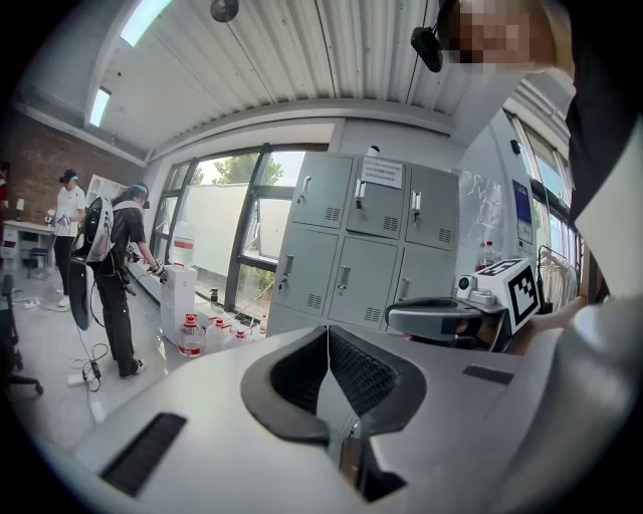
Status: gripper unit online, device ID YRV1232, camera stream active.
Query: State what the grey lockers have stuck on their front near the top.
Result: A white paper sign with writing is stuck on the front of the lockers near the top.
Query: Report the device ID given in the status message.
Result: The device ID is YRV1232.
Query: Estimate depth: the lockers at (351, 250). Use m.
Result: 0.73
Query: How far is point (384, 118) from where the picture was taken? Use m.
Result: 1.15
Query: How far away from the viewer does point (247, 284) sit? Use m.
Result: 1.72
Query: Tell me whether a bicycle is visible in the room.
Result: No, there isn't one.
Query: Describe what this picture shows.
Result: A fisheye view from a gripper shows a bright room with grey metal lockers, large windows, clear plastic bottles on the floor and people standing on the left, with another person close to the camera on the right.
